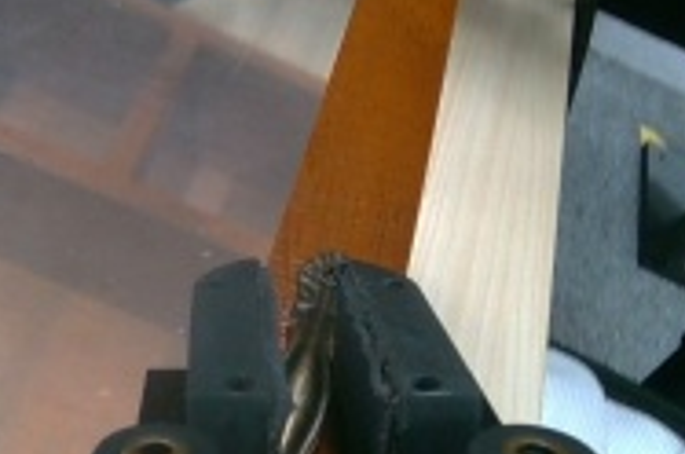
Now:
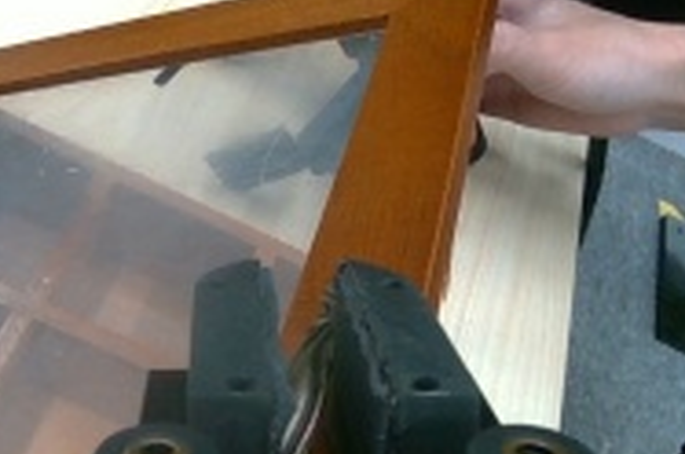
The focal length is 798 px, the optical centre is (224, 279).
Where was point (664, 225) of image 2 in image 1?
[646, 152]
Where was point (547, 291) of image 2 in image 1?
[534, 132]
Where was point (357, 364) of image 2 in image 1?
on the gripper
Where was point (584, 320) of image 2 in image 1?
[565, 248]
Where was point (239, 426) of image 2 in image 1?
on the gripper
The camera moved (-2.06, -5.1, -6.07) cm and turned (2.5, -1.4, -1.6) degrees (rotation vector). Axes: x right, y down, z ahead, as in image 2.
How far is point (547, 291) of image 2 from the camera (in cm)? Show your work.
Match in image 1: (534, 132)
Lens distortion: small
Without the rotation = (534, 132) rotated by (-2.5, 1.4, 1.6) degrees = (558, 175)
Shift in y = 175 - 291 = -116 px
Pixels from centre = 175 - 279 = -104 px
Depth = (focal length * move down - pixels from centre * move ahead) / shift = (798 * (-5.1) - (-104) * (-6.07)) / (-116) = (-4069.8 - 631.28) / (-116) = -4701.08 / (-116) = 40.5 cm
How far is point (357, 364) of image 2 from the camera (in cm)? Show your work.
Match in image 1: it moves with the camera, so can't triangulate
Depth ≈ 8.9 cm
